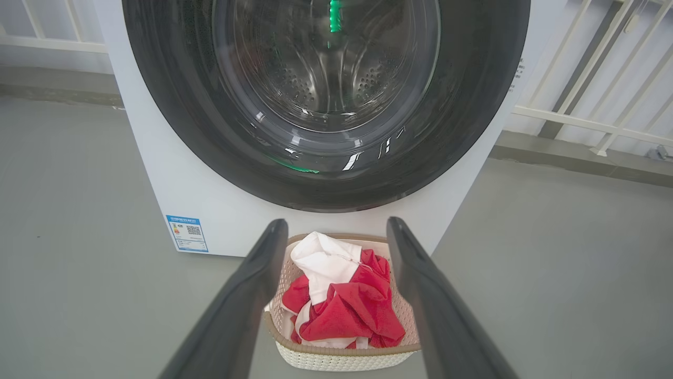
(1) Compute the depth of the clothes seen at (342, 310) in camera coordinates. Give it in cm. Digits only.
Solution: 39.3
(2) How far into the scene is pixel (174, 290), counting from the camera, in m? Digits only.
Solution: 0.525
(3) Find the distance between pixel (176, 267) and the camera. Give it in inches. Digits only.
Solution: 22.3
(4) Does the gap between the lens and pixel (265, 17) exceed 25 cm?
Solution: yes
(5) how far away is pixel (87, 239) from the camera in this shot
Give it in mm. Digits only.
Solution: 588
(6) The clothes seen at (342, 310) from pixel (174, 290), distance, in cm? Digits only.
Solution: 37.1
